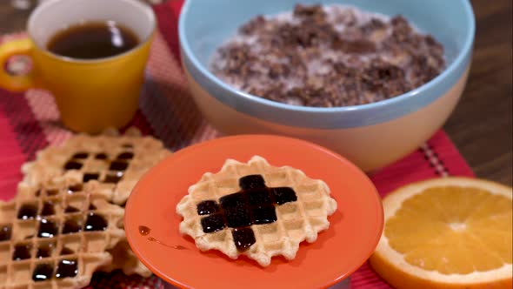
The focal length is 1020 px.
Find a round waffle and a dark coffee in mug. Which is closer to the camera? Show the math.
Round waffle: pixel (255, 210), depth ≈ 50.0 cm
Dark coffee in mug: pixel (93, 40), depth ≈ 64.6 cm
Comparison: 50.0 < 64.6
Closer: round waffle
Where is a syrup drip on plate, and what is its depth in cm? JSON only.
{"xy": [147, 231], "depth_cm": 49.7}
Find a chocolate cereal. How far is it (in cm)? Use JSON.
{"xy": [328, 57], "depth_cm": 62.8}
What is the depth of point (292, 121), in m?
0.555
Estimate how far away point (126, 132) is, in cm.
63.9
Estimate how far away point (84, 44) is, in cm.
64.1
